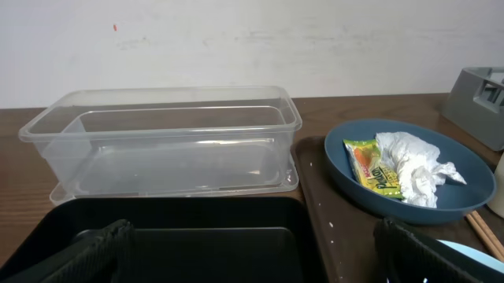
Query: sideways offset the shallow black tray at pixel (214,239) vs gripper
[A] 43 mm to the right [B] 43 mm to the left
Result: B
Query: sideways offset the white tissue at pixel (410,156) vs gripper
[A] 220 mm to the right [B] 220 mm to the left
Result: A
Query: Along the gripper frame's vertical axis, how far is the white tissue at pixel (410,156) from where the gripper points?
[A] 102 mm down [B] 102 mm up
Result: A
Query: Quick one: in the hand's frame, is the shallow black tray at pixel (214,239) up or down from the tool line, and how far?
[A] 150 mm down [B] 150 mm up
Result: A
